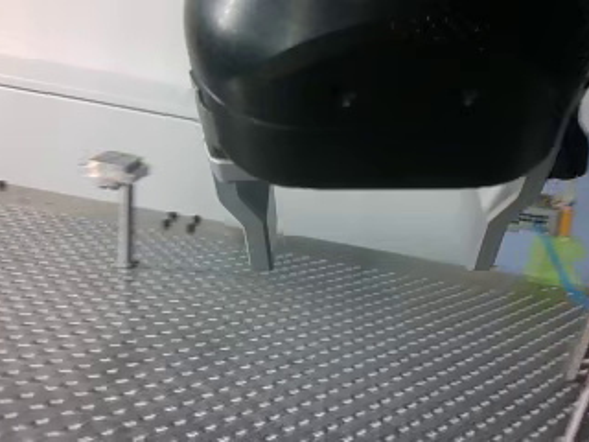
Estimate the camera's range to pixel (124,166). That's 48.9 cm.
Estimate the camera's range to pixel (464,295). That's 61.1 cm.
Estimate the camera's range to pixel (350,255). That's 67.3 cm.
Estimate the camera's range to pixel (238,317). That's 49.9 cm.
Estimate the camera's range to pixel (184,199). That's 119.6 cm.
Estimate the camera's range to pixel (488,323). That's 55.9 cm.
